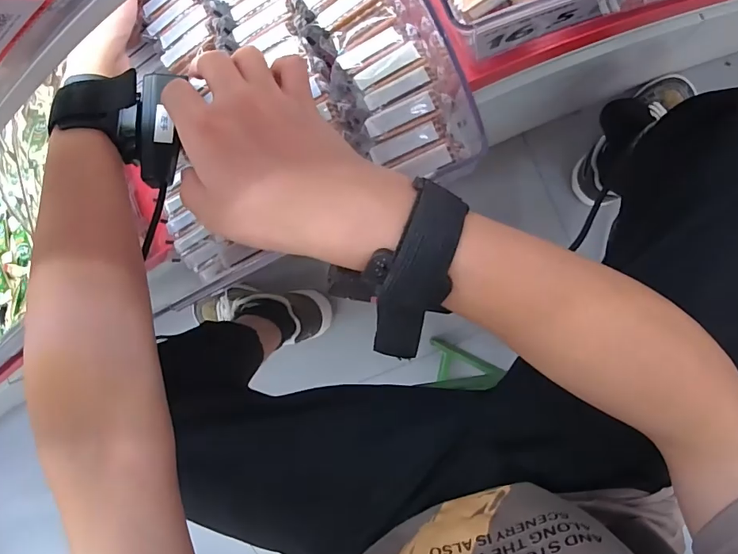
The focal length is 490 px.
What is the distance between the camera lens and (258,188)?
0.665ft

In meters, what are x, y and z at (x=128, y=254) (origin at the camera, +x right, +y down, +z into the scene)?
(-0.126, -0.013, 0.233)

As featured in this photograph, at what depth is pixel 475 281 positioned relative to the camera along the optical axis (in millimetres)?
201

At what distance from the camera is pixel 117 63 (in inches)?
10.15

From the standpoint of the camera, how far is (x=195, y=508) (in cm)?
37.9

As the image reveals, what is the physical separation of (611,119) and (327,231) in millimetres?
446

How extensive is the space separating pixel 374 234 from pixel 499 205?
20.63 inches

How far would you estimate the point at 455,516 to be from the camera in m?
0.298

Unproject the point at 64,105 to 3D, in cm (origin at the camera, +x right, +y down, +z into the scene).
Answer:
(-17.7, -10.0, 22.8)

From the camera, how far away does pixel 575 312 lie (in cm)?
19.8

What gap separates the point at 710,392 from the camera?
0.621ft

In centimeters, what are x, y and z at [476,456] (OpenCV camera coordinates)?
(8.2, 13.9, 35.1)

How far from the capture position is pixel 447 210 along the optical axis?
0.202 m

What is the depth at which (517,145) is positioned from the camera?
0.683 meters
